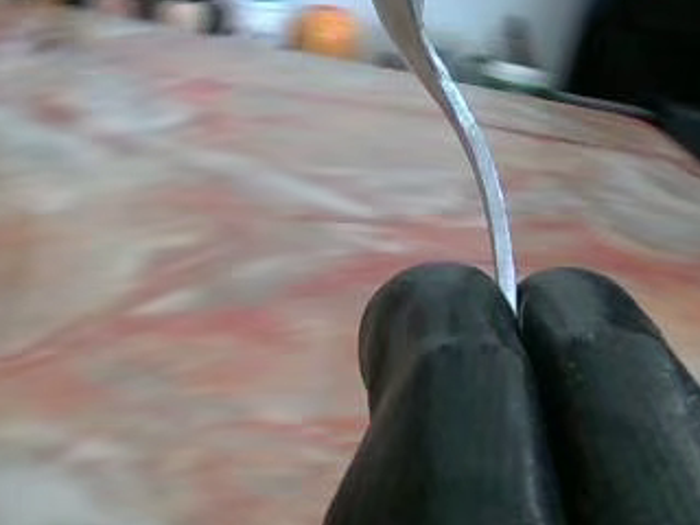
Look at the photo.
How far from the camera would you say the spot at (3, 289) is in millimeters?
315 millimeters.

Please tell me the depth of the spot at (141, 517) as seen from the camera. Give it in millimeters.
220 millimeters.

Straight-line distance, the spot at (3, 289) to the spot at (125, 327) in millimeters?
47 millimeters.

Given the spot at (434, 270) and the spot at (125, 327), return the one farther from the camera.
The spot at (125, 327).

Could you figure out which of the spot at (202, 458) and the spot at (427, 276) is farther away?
The spot at (202, 458).

